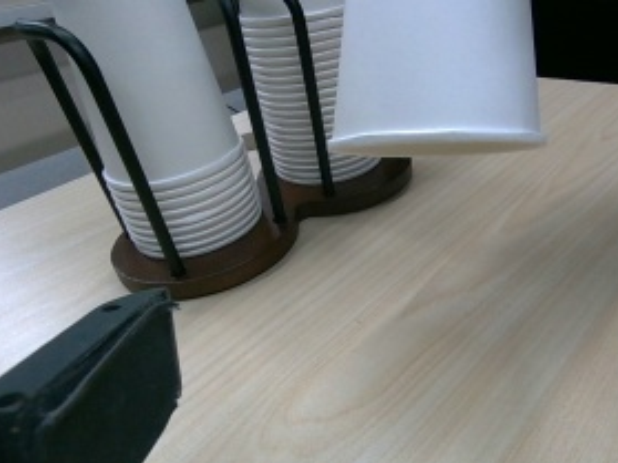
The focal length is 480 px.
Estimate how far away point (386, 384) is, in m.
0.19
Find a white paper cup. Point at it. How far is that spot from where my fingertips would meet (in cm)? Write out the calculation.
Where the fingertips would meet: pixel (413, 298), depth: about 11.4 cm
White paper cup: pixel (452, 45), depth: about 14.1 cm
Ahead = object depth - fingertip depth = 14.1 - 11.4 = 2.7 cm
Right of the fingertips: about 1.4 cm
Down from the fingertips: about -7.2 cm
Total distance = sqrt(ahead^2 + right^2 + down^2) = sqrt(2.7^2 + 1.4^2 + (-7.2)^2) = 7.8 cm
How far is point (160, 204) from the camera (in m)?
0.23
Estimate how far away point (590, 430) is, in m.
0.16
